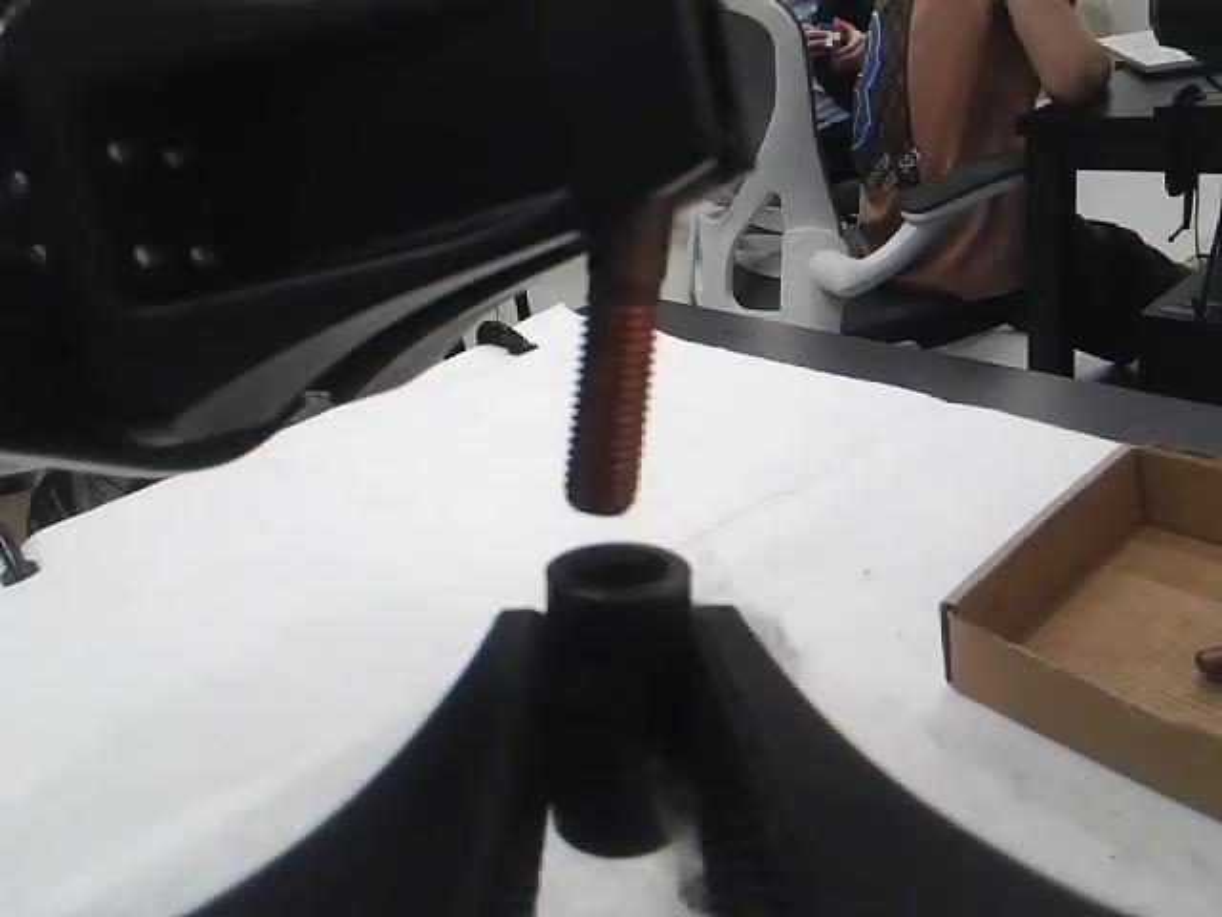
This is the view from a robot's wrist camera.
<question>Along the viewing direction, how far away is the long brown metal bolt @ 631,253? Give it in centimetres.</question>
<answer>About 10.4 centimetres.</answer>
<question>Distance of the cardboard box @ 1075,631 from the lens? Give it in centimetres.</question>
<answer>About 39.4 centimetres.</answer>
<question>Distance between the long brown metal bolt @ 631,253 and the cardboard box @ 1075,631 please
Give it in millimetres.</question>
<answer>About 363 millimetres.</answer>
